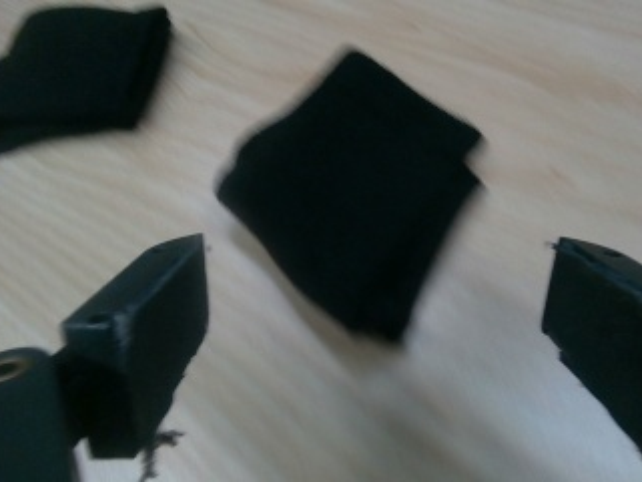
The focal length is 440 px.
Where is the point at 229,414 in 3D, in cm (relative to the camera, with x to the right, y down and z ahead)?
(-3.0, 5.6, 14.2)

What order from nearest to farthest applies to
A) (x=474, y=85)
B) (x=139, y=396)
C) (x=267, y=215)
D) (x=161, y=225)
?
(x=139, y=396) → (x=267, y=215) → (x=161, y=225) → (x=474, y=85)

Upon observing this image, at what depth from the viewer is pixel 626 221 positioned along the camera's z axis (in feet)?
0.547

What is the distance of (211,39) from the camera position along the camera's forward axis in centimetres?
25.3

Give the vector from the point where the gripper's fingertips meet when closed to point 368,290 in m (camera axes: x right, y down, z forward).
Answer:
(0.004, 0.010, 0.032)

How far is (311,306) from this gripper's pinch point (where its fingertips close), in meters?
0.053

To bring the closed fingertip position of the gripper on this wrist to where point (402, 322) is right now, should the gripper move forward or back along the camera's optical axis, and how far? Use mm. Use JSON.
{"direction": "forward", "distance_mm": 35}

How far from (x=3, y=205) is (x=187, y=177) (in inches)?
3.29

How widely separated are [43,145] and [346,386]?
0.616ft

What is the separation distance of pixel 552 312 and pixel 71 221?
18.7cm

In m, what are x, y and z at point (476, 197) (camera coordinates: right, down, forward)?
(0.064, -0.018, 0.178)

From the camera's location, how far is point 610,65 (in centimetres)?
21.4

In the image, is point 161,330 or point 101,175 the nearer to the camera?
point 161,330

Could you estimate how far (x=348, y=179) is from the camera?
0.554 ft

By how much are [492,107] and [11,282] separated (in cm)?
22.3

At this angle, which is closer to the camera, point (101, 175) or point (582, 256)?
point (582, 256)

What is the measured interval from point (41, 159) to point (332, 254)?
0.156 metres

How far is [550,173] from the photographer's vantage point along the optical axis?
7.16 inches

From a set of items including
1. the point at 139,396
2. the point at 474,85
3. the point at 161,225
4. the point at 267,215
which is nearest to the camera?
the point at 139,396

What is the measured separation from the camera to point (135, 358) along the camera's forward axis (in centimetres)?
6.8

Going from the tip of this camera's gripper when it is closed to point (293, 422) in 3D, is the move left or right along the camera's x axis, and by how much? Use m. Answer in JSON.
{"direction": "left", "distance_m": 0.020}

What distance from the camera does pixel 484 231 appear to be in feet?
0.557

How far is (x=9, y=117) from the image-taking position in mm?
207

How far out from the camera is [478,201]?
0.178 meters

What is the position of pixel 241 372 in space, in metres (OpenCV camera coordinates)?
(-0.027, 0.045, 0.149)

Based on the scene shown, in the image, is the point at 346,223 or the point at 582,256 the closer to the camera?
the point at 582,256

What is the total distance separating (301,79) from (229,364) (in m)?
0.149
